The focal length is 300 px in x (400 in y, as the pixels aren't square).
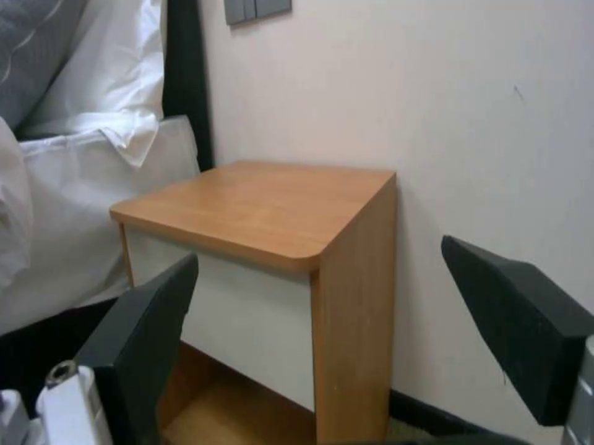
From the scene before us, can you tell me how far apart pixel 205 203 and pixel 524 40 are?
51.6 cm

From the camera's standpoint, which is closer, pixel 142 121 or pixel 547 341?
pixel 547 341

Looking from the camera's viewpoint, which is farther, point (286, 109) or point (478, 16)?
point (286, 109)

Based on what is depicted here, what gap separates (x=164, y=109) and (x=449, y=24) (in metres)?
0.618

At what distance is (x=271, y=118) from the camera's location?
699 mm

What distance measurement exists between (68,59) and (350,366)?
69.8cm

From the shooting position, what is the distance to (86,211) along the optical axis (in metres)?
0.532

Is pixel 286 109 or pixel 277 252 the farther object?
pixel 286 109

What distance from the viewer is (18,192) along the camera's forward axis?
1.293 feet

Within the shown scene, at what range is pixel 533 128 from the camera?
17.90 inches

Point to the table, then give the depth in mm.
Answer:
(266, 204), 463 mm

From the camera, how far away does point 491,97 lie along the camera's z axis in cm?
47.4

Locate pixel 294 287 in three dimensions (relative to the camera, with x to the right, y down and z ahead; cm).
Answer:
(-0.4, 5.6, 34.3)

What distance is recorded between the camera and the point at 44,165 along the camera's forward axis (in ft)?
1.602

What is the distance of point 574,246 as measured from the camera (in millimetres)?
462

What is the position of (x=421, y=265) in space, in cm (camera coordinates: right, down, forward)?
(24.5, 6.4, 59.5)

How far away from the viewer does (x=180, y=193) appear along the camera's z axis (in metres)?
0.546

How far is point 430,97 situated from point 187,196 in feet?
1.451
